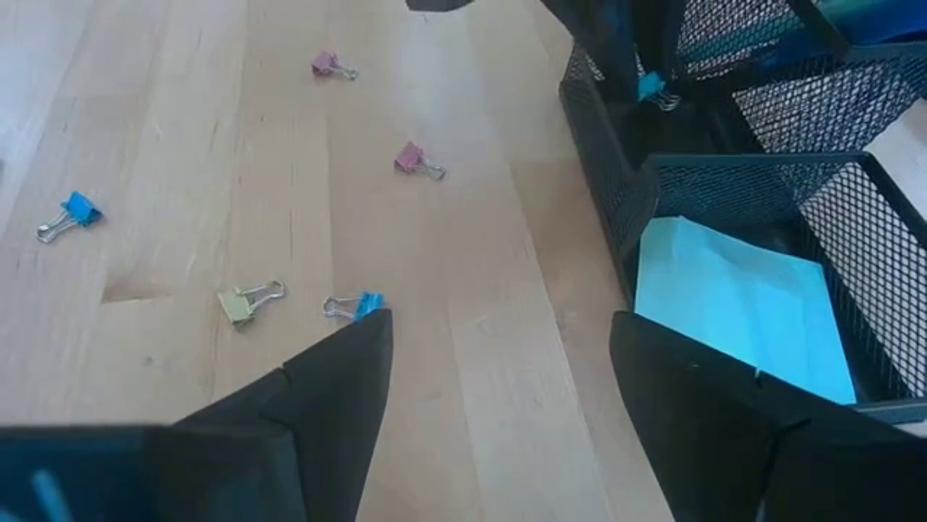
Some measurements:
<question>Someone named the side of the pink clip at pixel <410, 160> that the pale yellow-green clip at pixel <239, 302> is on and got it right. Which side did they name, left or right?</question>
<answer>left</answer>
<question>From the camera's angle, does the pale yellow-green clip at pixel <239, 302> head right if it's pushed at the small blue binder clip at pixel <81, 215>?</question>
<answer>no</answer>
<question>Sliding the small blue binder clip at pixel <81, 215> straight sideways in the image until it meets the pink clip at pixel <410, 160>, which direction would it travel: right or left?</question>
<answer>right</answer>
